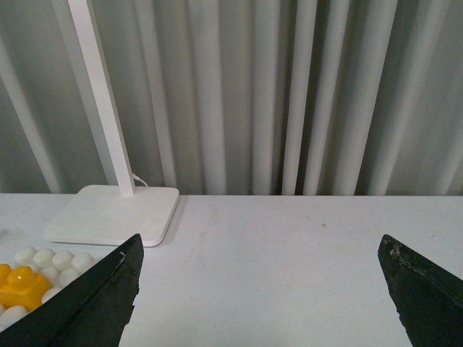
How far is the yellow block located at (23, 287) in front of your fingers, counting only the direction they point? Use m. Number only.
0.154

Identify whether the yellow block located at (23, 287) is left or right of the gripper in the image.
left

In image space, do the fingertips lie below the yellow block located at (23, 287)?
no

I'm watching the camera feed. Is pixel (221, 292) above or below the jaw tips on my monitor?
below

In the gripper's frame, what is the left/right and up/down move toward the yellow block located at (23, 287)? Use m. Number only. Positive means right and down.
(-0.259, 0.217)

